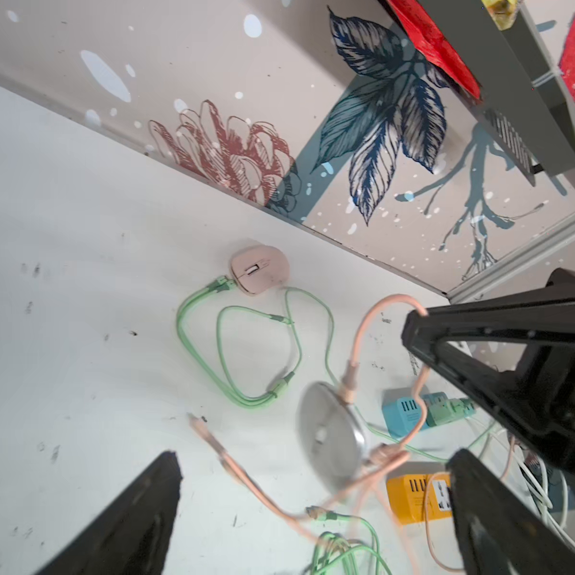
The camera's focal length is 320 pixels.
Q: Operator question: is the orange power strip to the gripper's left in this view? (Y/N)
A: N
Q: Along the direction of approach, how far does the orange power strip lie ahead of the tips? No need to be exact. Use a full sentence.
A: Counting only the direction the gripper points, the orange power strip is ahead of the jaw tips by 19 centimeters.
